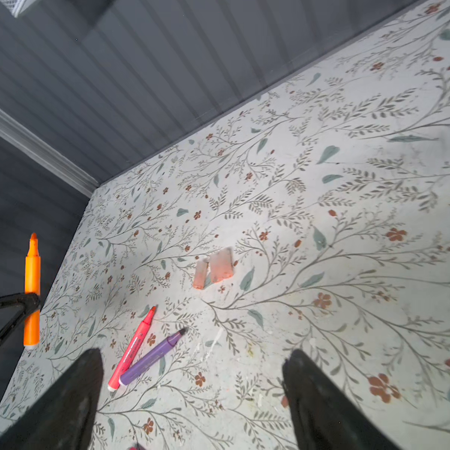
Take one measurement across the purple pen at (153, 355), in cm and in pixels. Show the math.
Physical size ~ 12.2 cm
Edge pixels: (119, 383), (186, 329)
Apparent size = sqrt((186 - 119)**2 + (383 - 329)**2) = 86 px
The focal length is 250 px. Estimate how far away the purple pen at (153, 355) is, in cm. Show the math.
Depth = focal length * physical size / apparent size = 250 * 12.2 / 86 = 35.5 cm
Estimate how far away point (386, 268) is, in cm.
23.2
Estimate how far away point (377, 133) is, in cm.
30.3
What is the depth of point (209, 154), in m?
0.518
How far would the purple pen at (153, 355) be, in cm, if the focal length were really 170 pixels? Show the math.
Depth = focal length * physical size / apparent size = 170 * 12.2 / 86 = 24.1 cm
